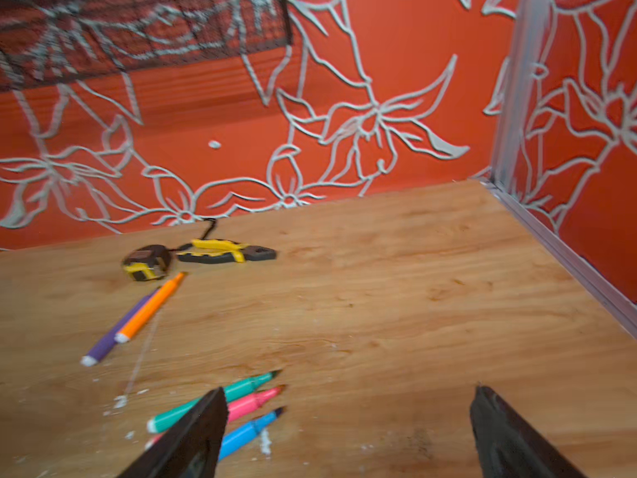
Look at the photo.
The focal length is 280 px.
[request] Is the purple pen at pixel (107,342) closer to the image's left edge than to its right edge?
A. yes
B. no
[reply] A. yes
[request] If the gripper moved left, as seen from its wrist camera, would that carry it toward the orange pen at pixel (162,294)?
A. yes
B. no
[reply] A. yes
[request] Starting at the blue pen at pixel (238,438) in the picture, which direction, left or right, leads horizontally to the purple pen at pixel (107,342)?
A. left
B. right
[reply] A. left
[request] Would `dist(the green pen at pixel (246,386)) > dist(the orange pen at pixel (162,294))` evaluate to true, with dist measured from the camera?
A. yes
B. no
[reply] B. no
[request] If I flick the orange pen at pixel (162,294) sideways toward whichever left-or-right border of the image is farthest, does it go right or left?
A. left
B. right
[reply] B. right
